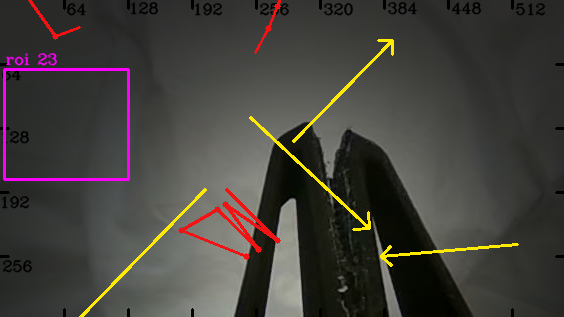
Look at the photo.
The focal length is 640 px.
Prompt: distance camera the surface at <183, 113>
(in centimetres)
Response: 36.0 centimetres, roughly.

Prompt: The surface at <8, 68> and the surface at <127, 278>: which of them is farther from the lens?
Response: The surface at <8, 68>, it's more distant.

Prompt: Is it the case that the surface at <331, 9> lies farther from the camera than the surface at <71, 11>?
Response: no

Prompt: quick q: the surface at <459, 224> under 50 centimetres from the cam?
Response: yes

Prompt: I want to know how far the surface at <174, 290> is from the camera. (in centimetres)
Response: Maybe 35.9 centimetres.

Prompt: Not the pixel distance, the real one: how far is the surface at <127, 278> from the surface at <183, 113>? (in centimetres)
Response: It's about 9.9 centimetres.

